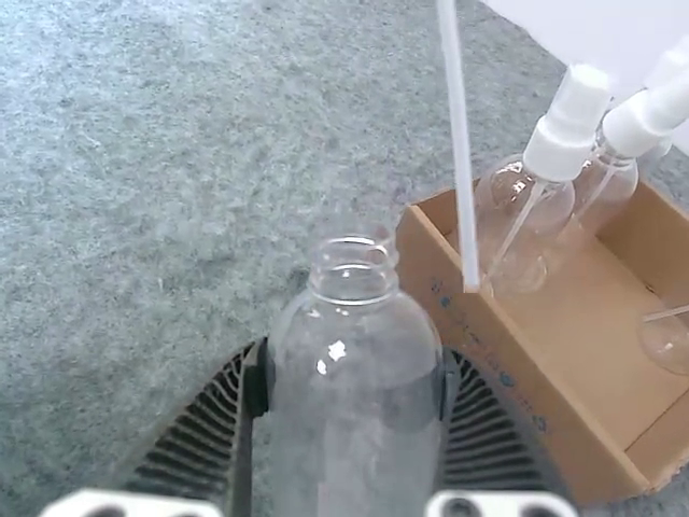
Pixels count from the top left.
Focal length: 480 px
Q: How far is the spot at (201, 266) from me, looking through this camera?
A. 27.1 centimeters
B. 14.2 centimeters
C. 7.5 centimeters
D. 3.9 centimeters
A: A. 27.1 centimeters
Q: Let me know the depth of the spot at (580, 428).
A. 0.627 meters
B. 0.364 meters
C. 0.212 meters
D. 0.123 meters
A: C. 0.212 meters
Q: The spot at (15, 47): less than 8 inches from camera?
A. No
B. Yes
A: A. No
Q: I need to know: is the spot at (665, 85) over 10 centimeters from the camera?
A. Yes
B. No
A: A. Yes
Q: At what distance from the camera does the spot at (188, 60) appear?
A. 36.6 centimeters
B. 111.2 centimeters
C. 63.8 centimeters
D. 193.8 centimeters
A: A. 36.6 centimeters
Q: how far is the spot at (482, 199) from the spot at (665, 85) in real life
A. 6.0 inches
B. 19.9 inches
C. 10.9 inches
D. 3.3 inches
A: D. 3.3 inches
